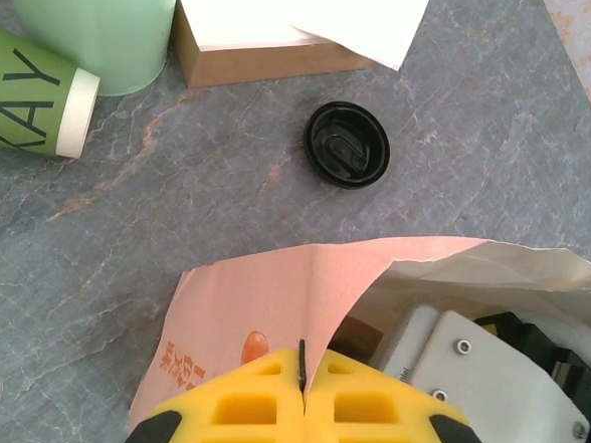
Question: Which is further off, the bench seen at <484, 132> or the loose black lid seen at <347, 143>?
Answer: the bench

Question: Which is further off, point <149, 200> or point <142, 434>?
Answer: point <149, 200>

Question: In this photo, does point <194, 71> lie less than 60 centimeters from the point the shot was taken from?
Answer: yes

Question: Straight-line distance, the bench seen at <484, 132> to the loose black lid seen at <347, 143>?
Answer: about 21.4 centimeters

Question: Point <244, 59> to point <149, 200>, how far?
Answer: about 14.4 centimeters

